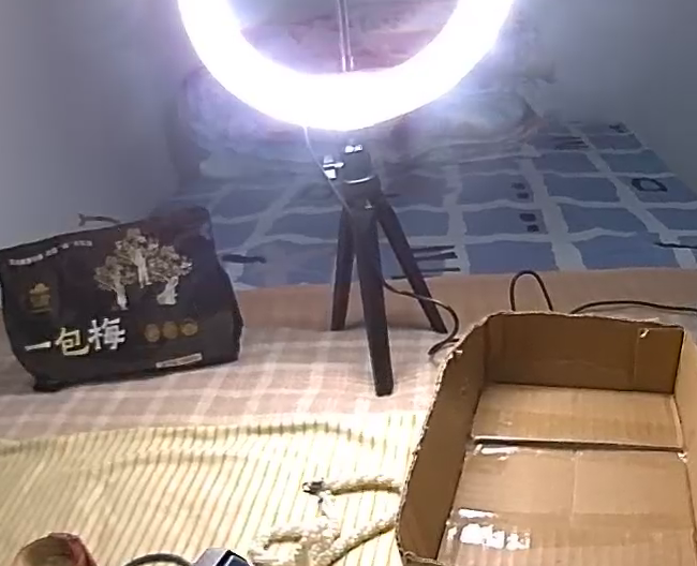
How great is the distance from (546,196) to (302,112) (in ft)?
2.019

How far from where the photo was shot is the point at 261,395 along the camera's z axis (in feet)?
1.831

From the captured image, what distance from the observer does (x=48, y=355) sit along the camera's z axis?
60.6cm

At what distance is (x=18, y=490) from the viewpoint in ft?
1.541

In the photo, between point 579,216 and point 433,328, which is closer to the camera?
point 433,328

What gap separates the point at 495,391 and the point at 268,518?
0.201m

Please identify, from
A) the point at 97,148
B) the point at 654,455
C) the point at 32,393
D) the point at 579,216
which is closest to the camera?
the point at 654,455

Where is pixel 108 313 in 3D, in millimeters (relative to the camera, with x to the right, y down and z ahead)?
(-231, 23, 601)

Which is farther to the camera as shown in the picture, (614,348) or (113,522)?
(614,348)

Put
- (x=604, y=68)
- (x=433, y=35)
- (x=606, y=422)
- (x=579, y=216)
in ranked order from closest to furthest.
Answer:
(x=606, y=422)
(x=433, y=35)
(x=579, y=216)
(x=604, y=68)

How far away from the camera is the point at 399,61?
49.3 centimetres

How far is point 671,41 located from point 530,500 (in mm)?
1565

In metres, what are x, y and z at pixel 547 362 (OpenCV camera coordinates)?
(0.154, 0.062, 0.495)

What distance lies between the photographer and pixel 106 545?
41.1cm

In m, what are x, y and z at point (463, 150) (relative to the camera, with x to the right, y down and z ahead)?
(0.217, -0.260, 1.263)

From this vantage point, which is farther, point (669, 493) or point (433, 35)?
point (433, 35)

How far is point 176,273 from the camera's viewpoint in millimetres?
595

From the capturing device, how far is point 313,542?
388 millimetres

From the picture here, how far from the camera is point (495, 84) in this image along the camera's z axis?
1189 millimetres

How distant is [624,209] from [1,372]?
2.920 ft

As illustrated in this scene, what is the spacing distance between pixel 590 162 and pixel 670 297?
0.667 m

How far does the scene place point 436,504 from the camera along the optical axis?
369 millimetres

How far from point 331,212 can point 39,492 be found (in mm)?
661
